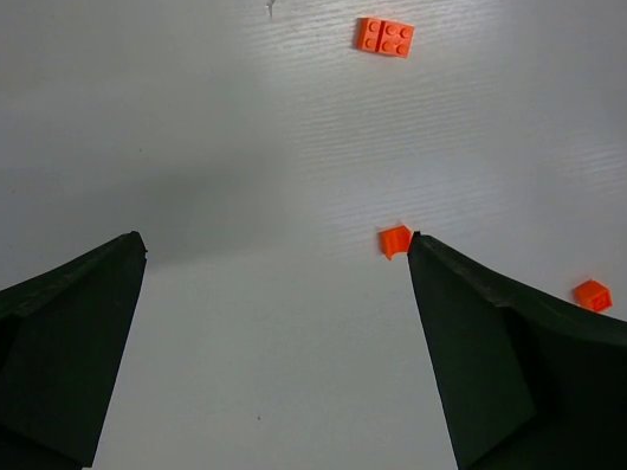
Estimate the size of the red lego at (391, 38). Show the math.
Real size ≈ 2.7 cm
Edge pixels: (360, 32), (411, 42)
Size in the image = √((411 − 360)² + (42 − 32)²) = 52 px
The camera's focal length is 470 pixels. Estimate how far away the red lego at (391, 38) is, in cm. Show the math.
Distance = focal length × real size / size in the image = 470 × 2.7 / 52 = 24.4 cm
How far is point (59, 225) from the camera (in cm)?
24.0
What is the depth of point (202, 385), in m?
0.29
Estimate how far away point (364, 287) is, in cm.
29.0
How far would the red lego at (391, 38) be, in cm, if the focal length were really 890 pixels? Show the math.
Distance = focal length × real size / size in the image = 890 × 2.7 / 52 = 46.2 cm
